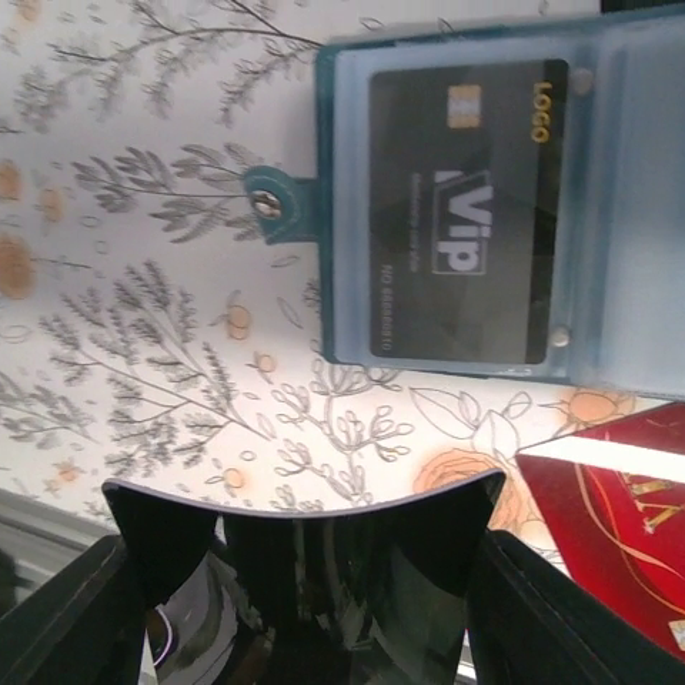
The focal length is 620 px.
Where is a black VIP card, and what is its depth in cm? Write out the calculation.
Pixel: (464, 120)
Edge pixels: (468, 67), (468, 361)
Apparent size = 361 - 67 = 294 px
Real size ≈ 8.4 cm
Distance = focal length * real size / apparent size = 620 * 8.4 / 294 = 17.7 cm
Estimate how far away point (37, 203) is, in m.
0.261
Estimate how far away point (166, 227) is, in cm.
23.8
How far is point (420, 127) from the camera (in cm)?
17.5
